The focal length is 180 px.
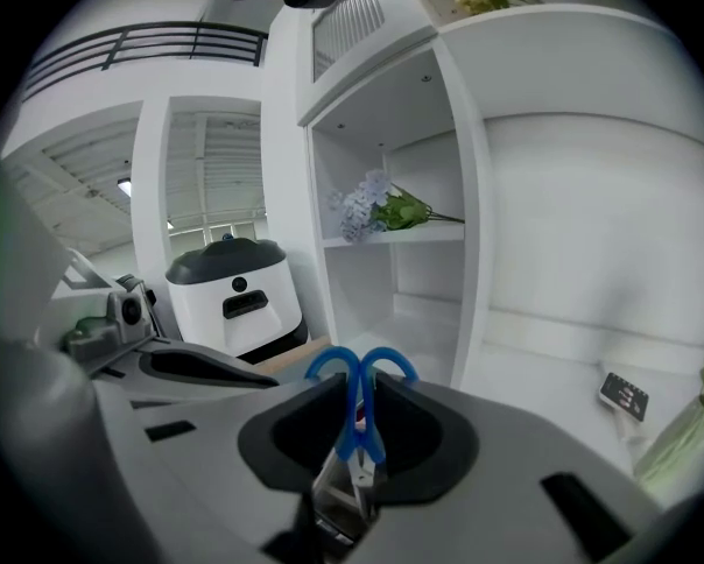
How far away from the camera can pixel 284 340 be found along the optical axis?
2.341 feet

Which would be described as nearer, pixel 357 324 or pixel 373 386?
pixel 373 386

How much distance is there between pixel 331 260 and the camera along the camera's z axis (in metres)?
0.360

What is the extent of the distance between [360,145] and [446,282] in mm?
401

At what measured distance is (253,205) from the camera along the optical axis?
3.863m

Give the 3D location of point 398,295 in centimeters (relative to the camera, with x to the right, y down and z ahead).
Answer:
(14.0, 4.1, 52.4)

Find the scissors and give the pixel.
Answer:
(359, 392)

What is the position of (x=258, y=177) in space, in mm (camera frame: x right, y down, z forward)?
(-1855, -2059, 3000)

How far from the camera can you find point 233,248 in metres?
0.575

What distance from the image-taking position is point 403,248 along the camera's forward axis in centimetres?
49.2

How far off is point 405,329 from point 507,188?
407 mm

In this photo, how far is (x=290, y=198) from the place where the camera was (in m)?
0.920

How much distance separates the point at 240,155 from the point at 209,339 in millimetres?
2882

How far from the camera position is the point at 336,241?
31.0cm

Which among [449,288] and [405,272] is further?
[405,272]

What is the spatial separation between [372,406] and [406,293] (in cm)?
45.1

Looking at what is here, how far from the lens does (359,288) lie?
42.4 centimetres

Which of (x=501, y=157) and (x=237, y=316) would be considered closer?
(x=501, y=157)
